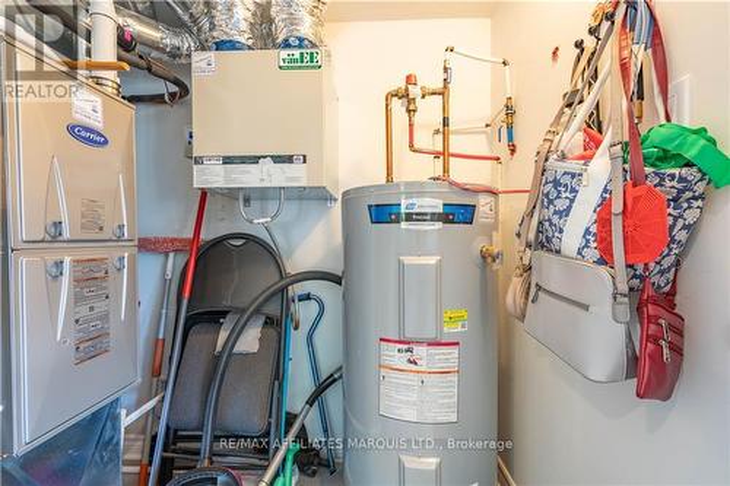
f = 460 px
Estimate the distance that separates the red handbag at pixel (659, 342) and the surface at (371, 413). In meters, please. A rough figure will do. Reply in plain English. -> Taking depth into account, the red handbag at pixel (659, 342) and the surface at (371, 413) are 0.8 metres apart.
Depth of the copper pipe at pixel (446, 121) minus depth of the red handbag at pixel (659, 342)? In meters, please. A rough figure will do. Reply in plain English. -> The distance from the camera to the copper pipe at pixel (446, 121) exceeds that to the red handbag at pixel (659, 342) by 0.7 metres.
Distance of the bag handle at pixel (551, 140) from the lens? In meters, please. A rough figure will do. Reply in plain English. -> The camera depth at the bag handle at pixel (551, 140) is 1.1 metres.
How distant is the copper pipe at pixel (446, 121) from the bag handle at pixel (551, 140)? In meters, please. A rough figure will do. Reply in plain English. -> The copper pipe at pixel (446, 121) lies at a distance from the bag handle at pixel (551, 140) of about 0.5 metres.
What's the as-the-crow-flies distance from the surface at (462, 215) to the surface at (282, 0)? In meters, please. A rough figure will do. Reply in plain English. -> In the real scene, the surface at (462, 215) and the surface at (282, 0) are separated by 0.9 metres, point to point.
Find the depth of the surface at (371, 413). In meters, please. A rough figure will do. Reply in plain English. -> The distance from the camera to the surface at (371, 413) is 1.4 metres.
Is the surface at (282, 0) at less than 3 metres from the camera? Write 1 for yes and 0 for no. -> 1
